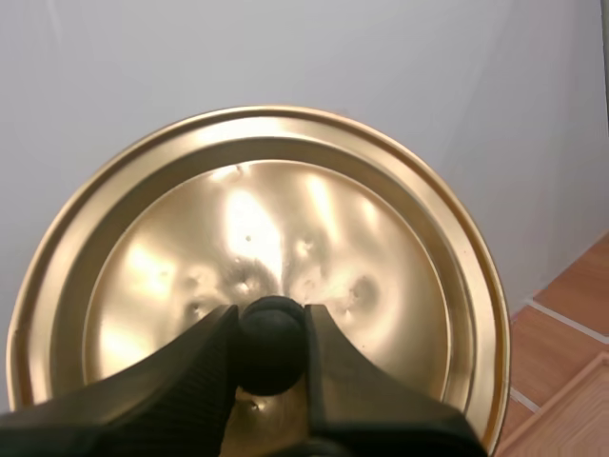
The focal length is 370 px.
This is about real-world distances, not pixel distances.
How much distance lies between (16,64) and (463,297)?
0.344 m

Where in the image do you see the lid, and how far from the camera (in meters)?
(276, 237), 0.141 meters

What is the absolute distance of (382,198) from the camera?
14.6cm

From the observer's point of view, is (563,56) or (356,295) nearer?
(356,295)

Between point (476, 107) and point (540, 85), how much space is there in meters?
0.128

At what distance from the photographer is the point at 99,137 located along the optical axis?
315 millimetres

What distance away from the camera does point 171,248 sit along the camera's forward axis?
138 mm

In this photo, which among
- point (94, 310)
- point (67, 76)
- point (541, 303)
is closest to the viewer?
point (94, 310)

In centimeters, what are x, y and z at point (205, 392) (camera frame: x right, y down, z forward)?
(-2.6, 4.0, 8.9)

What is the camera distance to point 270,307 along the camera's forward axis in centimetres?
11.9

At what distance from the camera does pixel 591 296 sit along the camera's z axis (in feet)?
2.098

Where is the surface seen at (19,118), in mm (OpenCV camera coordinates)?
(-228, -85, 287)

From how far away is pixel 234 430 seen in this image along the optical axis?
0.127 m

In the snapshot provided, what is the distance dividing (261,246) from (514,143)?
53.5 cm

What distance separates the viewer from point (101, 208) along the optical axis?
0.427 ft

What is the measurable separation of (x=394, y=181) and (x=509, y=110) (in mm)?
481

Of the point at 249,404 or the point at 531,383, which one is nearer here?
the point at 249,404

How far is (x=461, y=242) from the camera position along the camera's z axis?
0.136m
